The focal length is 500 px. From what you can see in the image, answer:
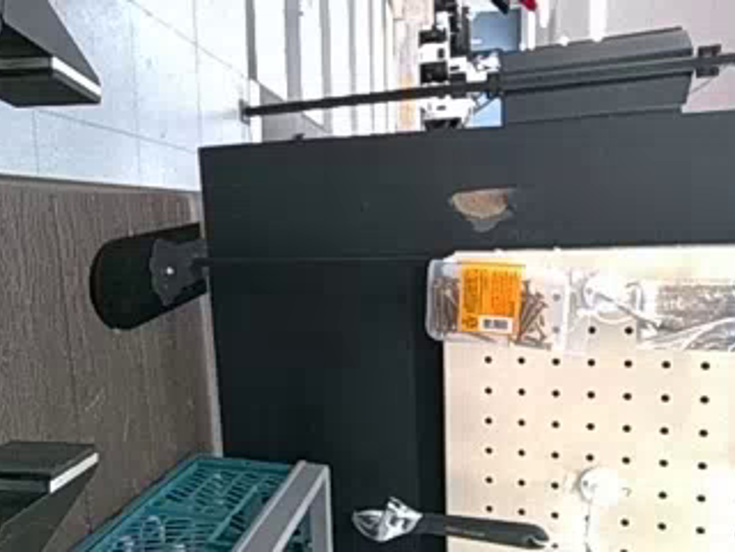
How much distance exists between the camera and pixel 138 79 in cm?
120.5

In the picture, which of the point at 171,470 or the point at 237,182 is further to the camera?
the point at 237,182

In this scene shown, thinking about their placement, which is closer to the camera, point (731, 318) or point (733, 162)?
point (731, 318)

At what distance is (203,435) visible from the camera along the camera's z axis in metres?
0.550

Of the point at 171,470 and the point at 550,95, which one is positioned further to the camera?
the point at 550,95

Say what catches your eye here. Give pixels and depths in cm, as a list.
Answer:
- wrench (455, 527): 39.4 cm

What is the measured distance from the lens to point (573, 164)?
47.8cm

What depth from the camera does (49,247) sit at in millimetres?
346

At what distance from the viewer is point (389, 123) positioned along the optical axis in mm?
3695

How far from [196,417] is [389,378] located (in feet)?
0.714

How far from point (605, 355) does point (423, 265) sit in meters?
0.181

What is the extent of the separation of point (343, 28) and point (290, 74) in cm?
85.2

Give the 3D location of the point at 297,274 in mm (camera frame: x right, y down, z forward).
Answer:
(-77, -1, 536)

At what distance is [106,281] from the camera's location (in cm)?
40.3

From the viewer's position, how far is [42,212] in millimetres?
340

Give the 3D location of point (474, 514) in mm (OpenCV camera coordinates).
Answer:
(102, 229, 485)

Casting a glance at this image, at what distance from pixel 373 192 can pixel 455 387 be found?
0.690 feet

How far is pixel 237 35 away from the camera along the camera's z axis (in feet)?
5.608
